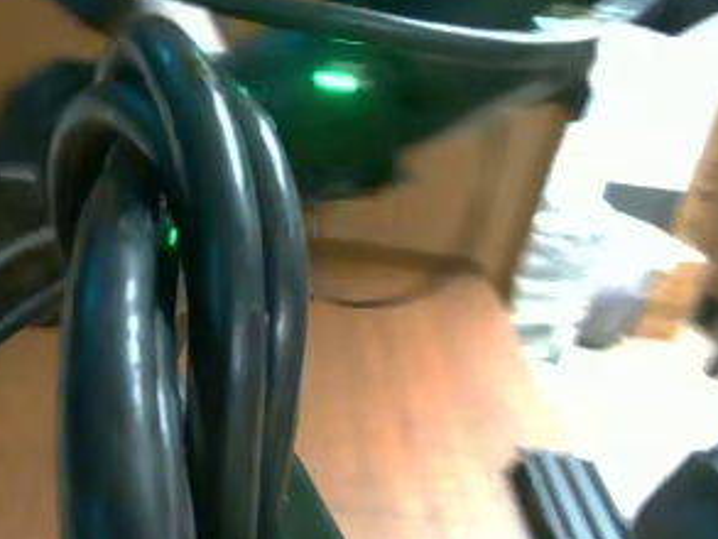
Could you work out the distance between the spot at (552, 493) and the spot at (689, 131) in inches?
85.0 inches

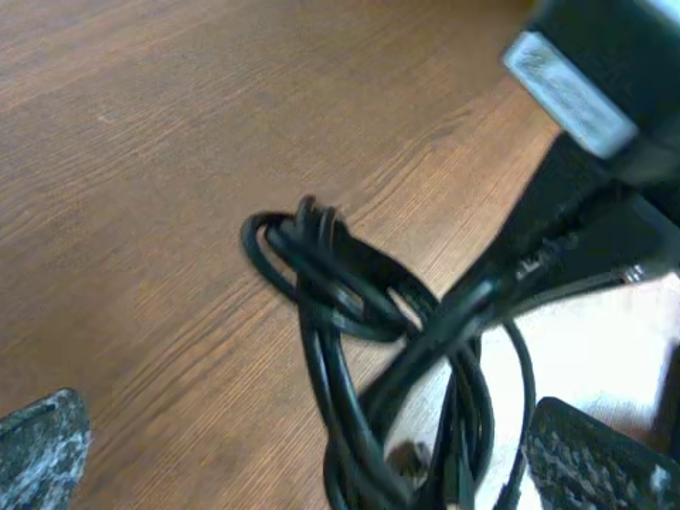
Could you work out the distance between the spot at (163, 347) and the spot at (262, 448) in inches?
3.8 inches

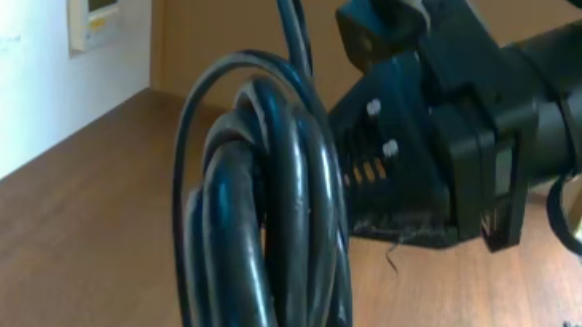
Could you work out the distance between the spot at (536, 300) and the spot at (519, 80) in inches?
23.4 inches

